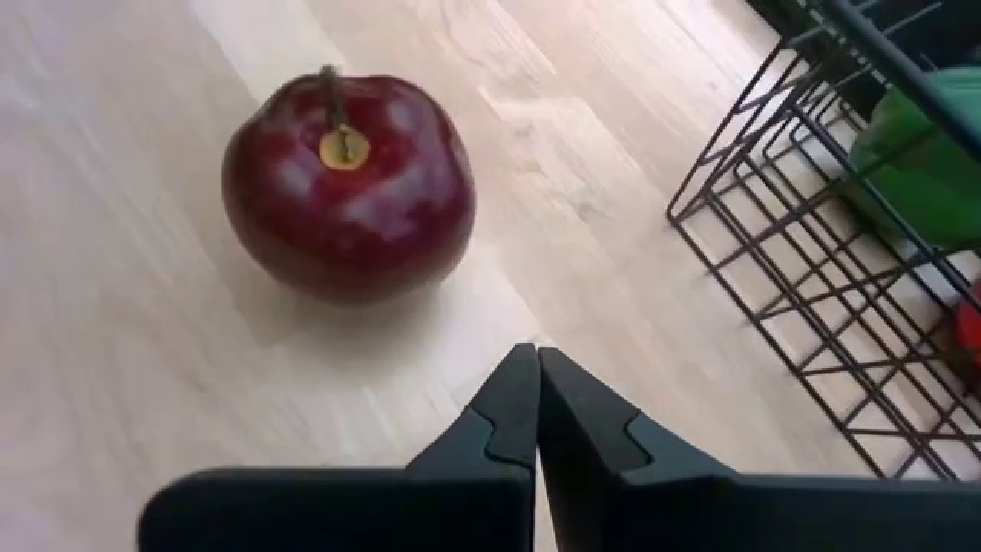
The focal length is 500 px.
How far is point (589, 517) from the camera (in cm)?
6.9
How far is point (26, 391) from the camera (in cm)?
15.7
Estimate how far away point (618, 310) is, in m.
0.213
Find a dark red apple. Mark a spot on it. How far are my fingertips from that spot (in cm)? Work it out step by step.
Where the fingertips would meet: at (541, 363), depth ≈ 10.9 cm
Dark red apple: at (348, 181), depth ≈ 13.2 cm
Forward = object depth - fingertip depth = 13.2 - 10.9 = 2.3 cm
Right of the fingertips ≈ -4.9 cm
Down from the fingertips ≈ -4.4 cm
Distance = √(forward² + right² + down²) = √(2.3² + (-4.9)² + (-4.4)²) = 7.0 cm
